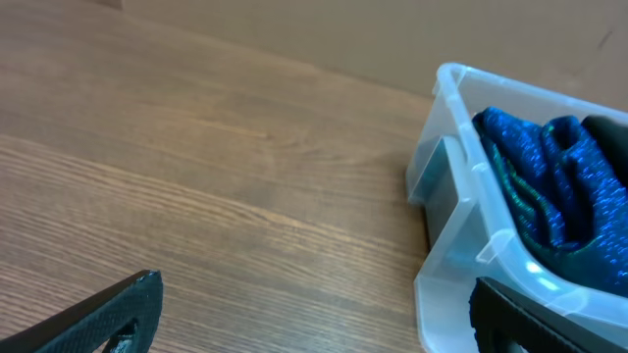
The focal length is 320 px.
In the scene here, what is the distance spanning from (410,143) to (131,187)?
36.3cm

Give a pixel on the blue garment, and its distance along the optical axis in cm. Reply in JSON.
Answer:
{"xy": [540, 176], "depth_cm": 26.2}

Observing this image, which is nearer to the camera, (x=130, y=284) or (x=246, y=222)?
(x=130, y=284)

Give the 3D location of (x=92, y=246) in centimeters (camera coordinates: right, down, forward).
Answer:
(-17.7, 5.5, 25.0)

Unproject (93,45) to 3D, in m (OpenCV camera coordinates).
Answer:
(-0.334, -0.199, 0.475)

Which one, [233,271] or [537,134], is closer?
[233,271]

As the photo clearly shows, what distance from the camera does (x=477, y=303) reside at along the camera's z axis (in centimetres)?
9.2

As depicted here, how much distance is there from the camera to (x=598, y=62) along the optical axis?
20.32 inches

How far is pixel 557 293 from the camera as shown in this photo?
0.148 m

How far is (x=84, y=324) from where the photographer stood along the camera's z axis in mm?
65

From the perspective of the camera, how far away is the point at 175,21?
0.577m

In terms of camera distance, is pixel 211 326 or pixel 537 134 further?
pixel 537 134

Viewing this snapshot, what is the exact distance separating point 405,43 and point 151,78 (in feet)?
1.341

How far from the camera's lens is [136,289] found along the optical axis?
83 millimetres

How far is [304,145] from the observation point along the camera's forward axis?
1.342 feet

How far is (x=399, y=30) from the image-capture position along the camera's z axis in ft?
1.752

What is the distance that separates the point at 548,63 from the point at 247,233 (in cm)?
56.6

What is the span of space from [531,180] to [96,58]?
1.827 ft
